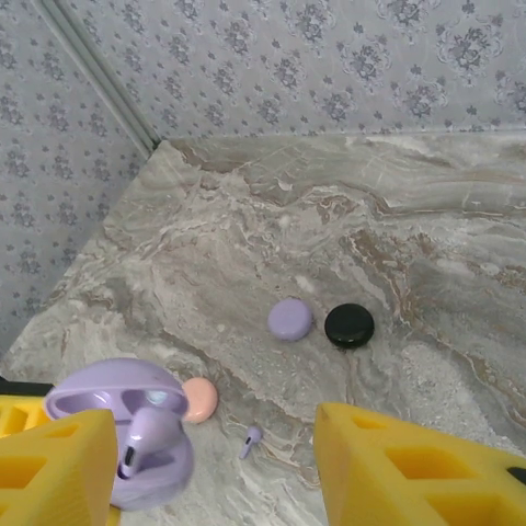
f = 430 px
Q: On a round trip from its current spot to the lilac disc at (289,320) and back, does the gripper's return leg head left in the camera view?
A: Yes.
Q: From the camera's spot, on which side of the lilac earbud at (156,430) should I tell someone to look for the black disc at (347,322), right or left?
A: Right.
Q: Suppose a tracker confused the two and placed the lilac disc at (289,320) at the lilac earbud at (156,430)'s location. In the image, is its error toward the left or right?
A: Left.
